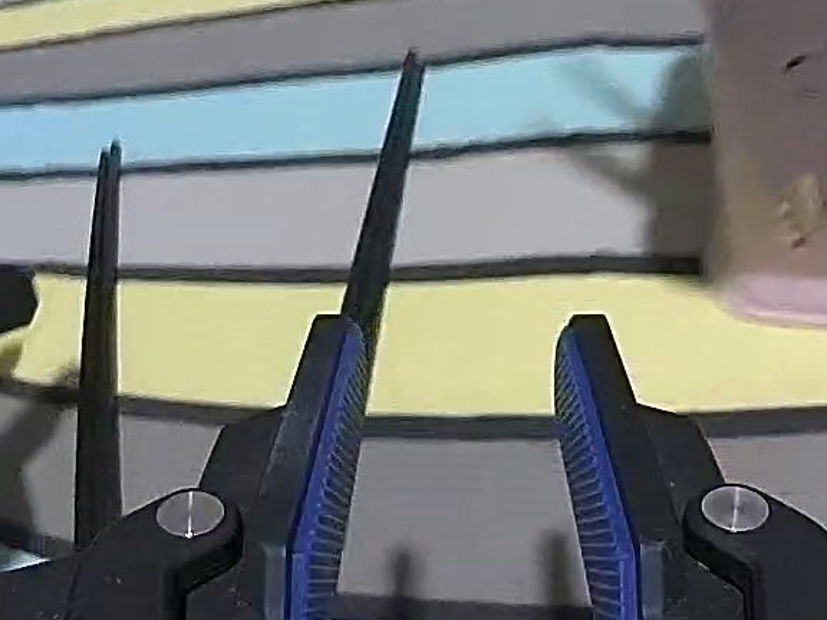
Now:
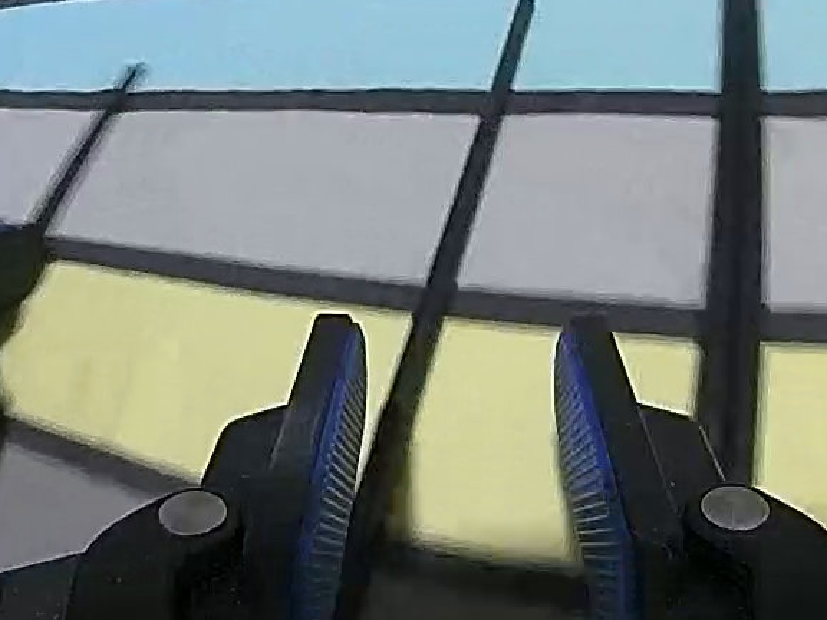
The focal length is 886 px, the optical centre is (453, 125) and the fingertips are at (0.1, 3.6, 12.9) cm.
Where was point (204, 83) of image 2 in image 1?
[125, 158]
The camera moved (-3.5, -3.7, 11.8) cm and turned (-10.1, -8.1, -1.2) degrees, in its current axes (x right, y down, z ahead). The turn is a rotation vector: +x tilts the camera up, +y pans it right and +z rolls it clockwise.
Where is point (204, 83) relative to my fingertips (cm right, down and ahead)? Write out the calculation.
Same point in image 1: (125, 158)
Lens distortion: too large to triangulate
Depth by eye ≈ 24.4 cm
Right of the camera ≈ -7.1 cm
Down from the camera ≈ -1.2 cm
Offset = (right, down, depth) − fingertips = (-7.1, -1.2, 24.4) − (0.1, 3.6, 12.9) = (-7.2, -4.8, 11.5) cm
Would closing now pinch that exact spot? no
